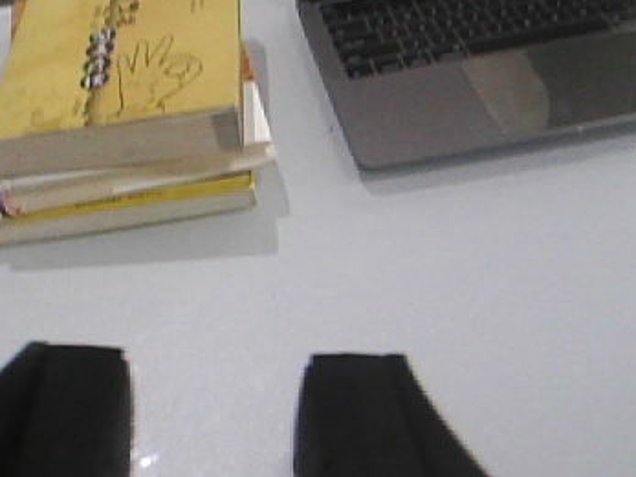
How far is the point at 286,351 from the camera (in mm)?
433

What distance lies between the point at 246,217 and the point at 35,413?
1.352 feet

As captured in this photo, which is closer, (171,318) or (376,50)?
(171,318)

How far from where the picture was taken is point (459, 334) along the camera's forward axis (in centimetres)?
43.5

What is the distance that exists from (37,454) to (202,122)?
39.1 centimetres

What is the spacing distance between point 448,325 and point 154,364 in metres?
0.142

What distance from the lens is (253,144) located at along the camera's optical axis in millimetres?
498

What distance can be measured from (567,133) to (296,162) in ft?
0.510

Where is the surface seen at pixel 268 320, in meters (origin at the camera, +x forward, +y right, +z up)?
(0.449, -0.025, -0.041)

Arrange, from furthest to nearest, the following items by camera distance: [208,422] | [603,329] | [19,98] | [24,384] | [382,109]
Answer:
[382,109], [19,98], [603,329], [208,422], [24,384]

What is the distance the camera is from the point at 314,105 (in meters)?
0.585

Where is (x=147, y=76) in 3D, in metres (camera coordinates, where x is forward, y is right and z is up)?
(0.499, -0.096, 0.092)

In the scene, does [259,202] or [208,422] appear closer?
[208,422]

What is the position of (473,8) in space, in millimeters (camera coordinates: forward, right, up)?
(640, 108, 161)

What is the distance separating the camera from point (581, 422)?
1.303 feet

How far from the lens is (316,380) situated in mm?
108

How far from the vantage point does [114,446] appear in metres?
0.094

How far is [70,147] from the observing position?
18.69 inches

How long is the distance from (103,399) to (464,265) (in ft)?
1.255

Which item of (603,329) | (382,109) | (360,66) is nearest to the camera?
(603,329)

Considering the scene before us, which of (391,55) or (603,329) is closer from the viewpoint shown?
(603,329)

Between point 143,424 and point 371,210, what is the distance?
0.585ft

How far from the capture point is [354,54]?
608mm
